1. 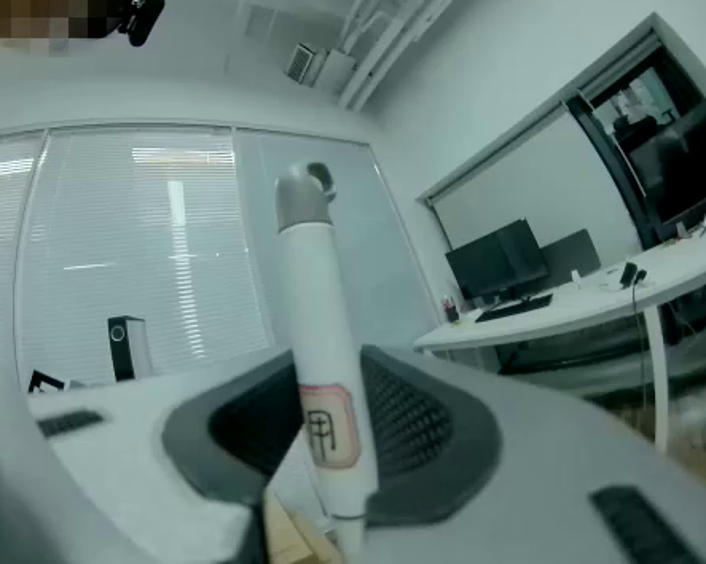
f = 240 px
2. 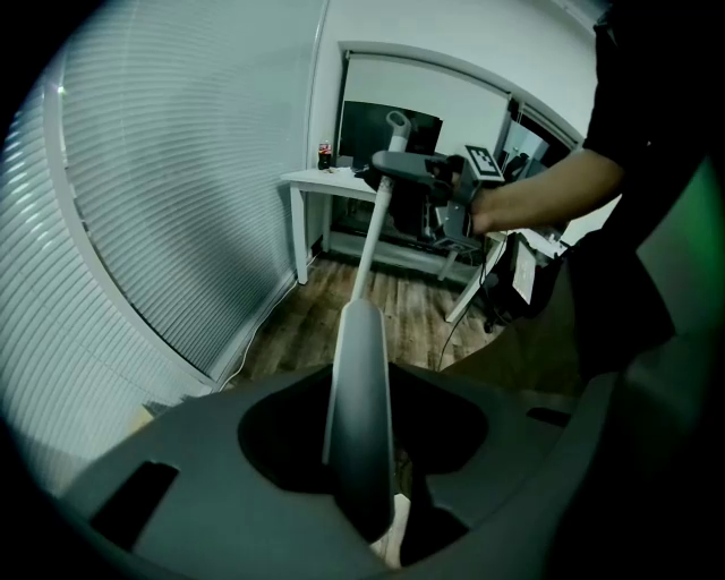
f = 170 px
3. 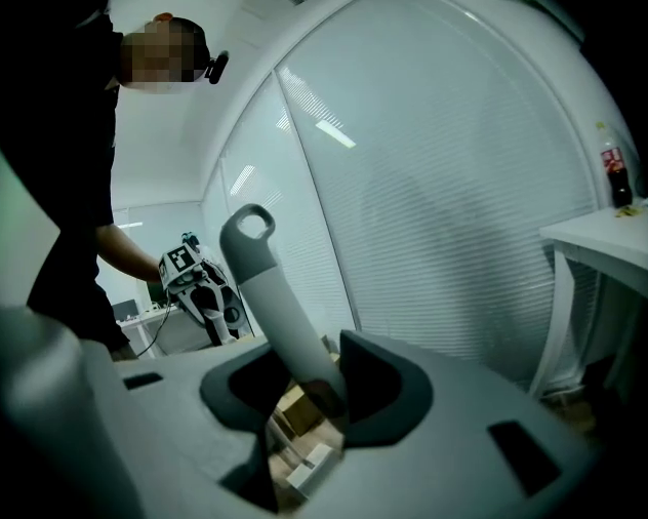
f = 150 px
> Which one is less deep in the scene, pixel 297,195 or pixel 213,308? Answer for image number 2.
pixel 213,308
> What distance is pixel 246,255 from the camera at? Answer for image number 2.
0.73 m
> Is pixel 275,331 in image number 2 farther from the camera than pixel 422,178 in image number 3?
yes
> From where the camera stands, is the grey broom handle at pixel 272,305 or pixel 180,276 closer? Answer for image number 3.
the grey broom handle at pixel 272,305
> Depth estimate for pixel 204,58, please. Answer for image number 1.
1.15 m
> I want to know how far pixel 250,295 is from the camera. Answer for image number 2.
0.83 m
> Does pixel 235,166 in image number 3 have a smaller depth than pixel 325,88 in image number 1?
yes
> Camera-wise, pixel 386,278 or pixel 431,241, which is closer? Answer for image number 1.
pixel 386,278
